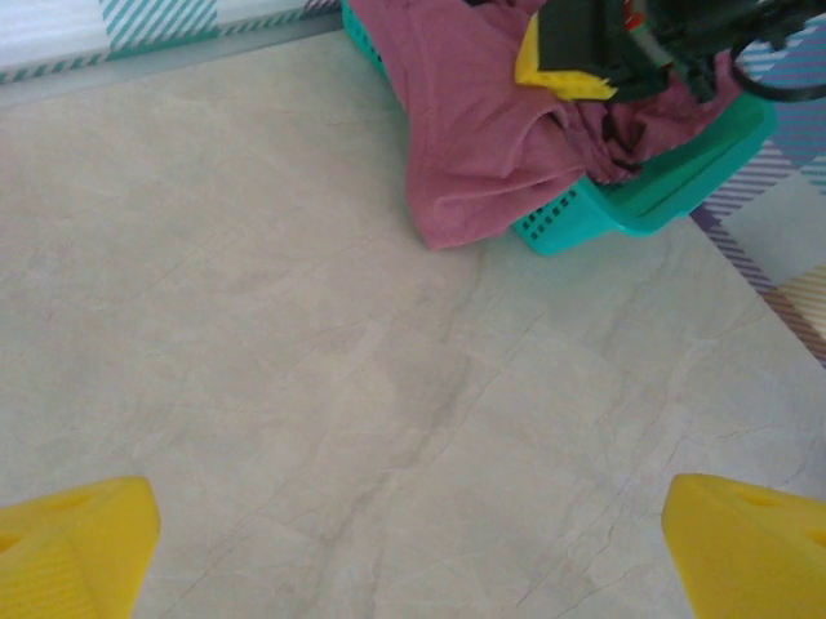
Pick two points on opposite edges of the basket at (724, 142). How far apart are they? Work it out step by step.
True size ≈ 23.2 cm
Edge pixels: (534, 249), (775, 123)
Size in the image = √((775 - 534)² + (249 - 123)²) = 272 px
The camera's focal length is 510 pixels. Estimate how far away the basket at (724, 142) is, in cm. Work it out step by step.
Depth = focal length · true size / size in the image = 510 · 23.2 / 272 = 43.5 cm
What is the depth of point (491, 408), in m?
0.35
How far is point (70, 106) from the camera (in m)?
0.34
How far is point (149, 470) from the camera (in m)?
0.27
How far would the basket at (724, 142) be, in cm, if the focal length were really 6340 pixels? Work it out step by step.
Depth = focal length · true size / size in the image = 6340 · 23.2 / 272 = 540.8 cm
